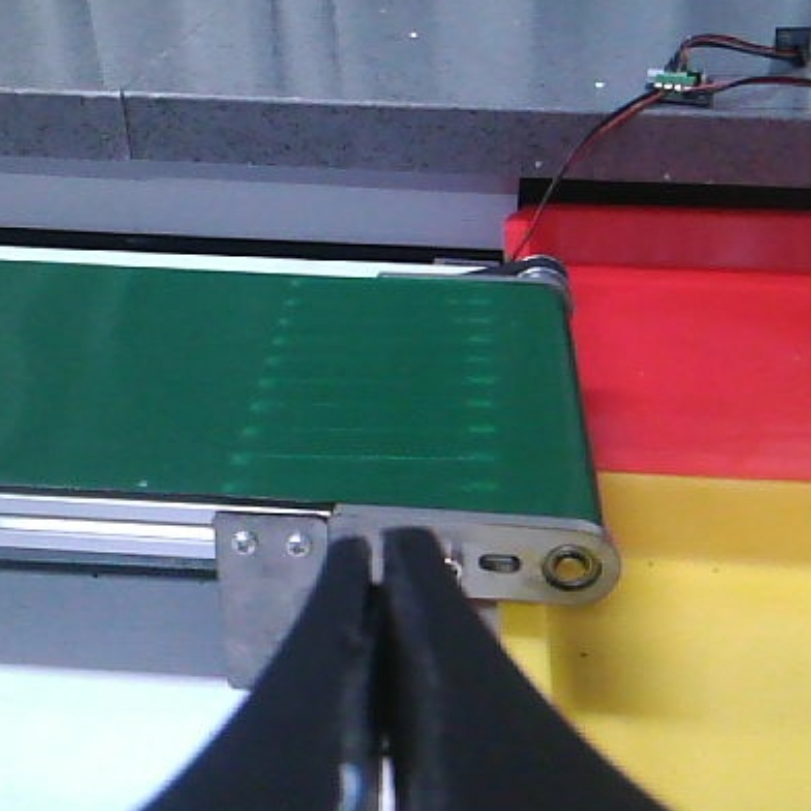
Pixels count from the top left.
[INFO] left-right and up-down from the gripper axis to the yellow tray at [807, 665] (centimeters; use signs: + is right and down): 13.4, 14.1
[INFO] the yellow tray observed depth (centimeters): 32.5
